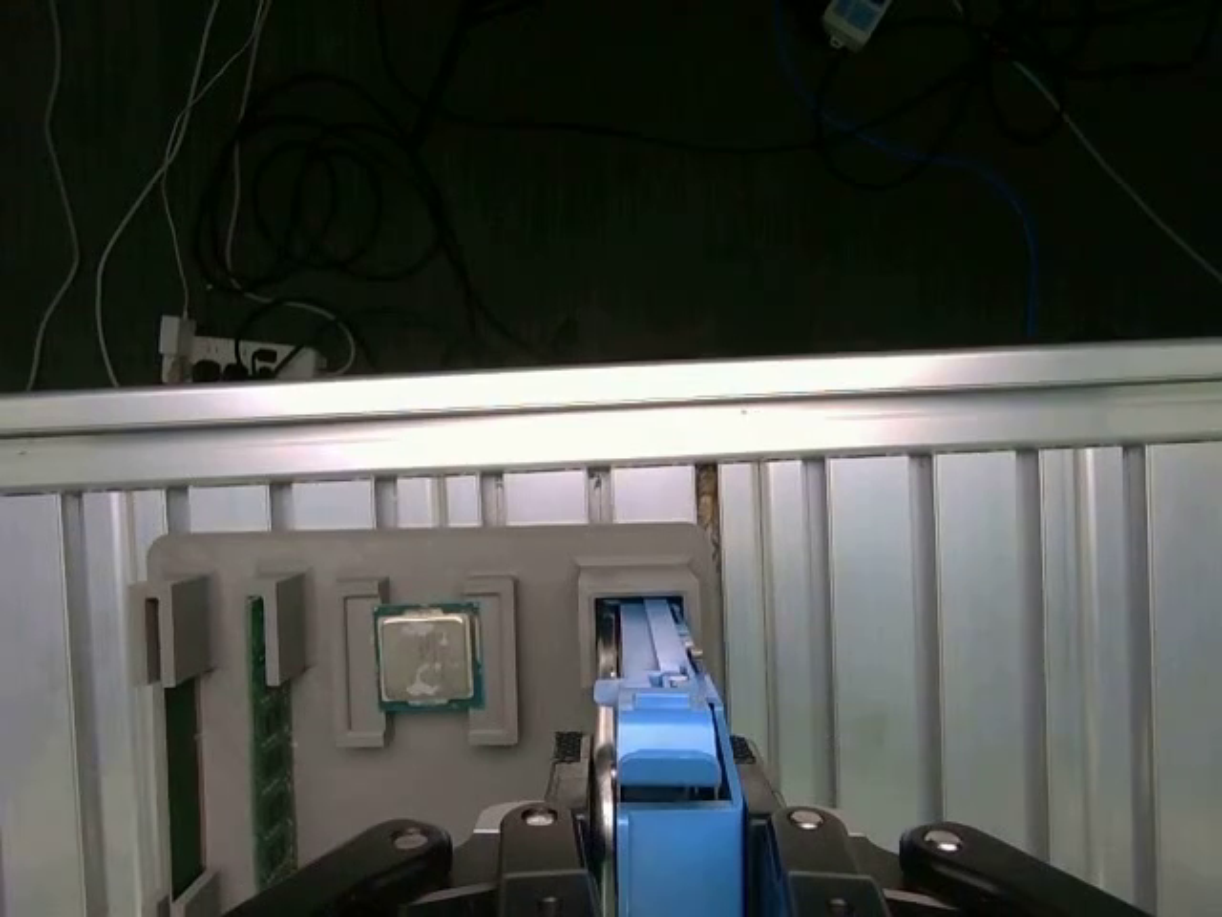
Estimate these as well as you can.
The processor chip sits 262 millimeters from the camera.
The breadth of the processor chip is about 36 millimeters.
